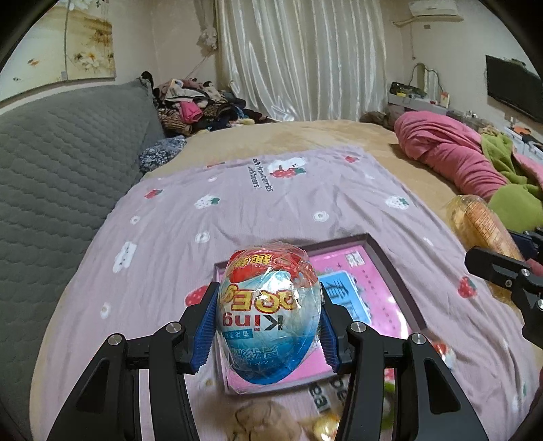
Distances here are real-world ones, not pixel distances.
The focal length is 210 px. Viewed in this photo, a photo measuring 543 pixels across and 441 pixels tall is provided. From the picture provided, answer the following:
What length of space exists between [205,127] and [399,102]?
2.461 meters

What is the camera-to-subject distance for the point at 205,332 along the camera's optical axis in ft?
0.268

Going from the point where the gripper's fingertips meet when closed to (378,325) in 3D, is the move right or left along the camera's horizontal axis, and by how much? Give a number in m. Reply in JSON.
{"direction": "right", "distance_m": 0.172}

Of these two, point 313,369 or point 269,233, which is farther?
point 269,233

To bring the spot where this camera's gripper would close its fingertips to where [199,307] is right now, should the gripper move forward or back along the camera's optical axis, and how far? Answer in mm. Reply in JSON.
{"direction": "back", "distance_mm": 40}

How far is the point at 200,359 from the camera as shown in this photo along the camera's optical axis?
7.0cm

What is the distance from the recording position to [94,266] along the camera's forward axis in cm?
39.3

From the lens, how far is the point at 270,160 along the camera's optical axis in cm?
74.7

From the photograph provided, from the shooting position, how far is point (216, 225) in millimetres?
477

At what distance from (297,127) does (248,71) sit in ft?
4.188

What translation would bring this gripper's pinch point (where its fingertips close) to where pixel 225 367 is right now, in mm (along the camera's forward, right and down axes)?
(110, -58, 151)

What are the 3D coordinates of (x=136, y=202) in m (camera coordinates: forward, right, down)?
(0.608, -0.449, -0.102)

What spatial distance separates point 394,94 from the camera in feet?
6.645

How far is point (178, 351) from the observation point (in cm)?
6.4

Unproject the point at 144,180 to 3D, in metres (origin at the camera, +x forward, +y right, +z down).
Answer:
(0.742, -0.510, -0.215)

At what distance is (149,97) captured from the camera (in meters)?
1.088

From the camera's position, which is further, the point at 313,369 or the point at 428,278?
the point at 428,278

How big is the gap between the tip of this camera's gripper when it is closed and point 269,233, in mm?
310

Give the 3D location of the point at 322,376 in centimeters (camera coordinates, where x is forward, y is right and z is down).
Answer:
(20.7, 6.6, 17.7)

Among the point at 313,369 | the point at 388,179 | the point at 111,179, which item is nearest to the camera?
the point at 313,369

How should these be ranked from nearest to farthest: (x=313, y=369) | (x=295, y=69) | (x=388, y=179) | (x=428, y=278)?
1. (x=313, y=369)
2. (x=428, y=278)
3. (x=388, y=179)
4. (x=295, y=69)

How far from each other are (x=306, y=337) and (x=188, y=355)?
49 millimetres

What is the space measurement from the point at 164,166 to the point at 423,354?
112.1 centimetres

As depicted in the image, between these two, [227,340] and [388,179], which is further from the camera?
[388,179]

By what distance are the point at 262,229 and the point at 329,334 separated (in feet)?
1.238

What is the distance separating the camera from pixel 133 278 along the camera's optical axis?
0.372 meters

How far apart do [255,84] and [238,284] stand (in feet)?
7.915
